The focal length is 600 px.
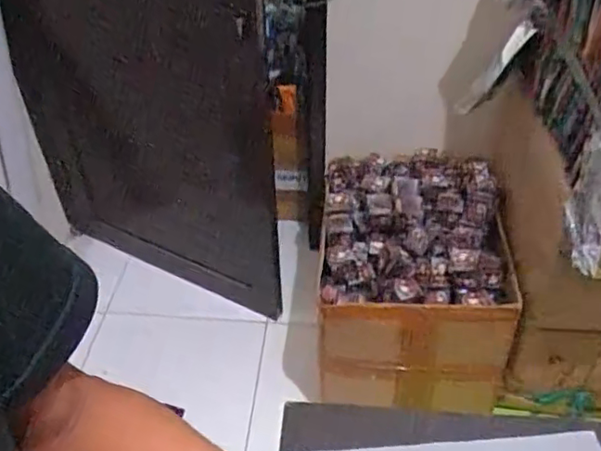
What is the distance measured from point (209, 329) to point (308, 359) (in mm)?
326

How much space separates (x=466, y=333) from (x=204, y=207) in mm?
954

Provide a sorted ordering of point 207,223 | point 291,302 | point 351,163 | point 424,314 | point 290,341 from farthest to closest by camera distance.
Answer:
point 291,302 > point 207,223 > point 290,341 > point 351,163 > point 424,314

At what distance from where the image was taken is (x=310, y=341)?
176.6 centimetres

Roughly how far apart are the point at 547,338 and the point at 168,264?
1.178 m

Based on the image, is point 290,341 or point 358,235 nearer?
point 358,235

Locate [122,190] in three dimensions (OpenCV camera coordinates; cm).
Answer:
(-58.2, -11.4, 195.4)

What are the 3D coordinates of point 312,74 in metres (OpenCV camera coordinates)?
(0.034, -0.444, 1.755)

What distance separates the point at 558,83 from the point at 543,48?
133 millimetres

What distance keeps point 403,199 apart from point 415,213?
1.71 inches

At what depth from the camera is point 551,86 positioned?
117.7cm

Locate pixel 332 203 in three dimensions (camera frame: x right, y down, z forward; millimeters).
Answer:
(80, -55, 1491)

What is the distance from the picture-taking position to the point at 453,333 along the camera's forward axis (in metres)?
1.302

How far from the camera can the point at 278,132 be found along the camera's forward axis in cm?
195.1

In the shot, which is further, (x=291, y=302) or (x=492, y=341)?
(x=291, y=302)

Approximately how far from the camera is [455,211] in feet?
4.746

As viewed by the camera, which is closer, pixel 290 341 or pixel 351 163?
pixel 351 163

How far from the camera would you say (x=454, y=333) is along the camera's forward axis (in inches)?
51.29

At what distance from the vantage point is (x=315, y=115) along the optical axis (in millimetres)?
1771

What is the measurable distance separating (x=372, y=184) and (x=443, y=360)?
1.548 feet

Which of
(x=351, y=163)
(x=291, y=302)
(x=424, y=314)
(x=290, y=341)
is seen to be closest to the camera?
(x=424, y=314)

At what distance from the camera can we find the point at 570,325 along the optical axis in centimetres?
134.7

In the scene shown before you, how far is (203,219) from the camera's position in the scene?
192.1 centimetres
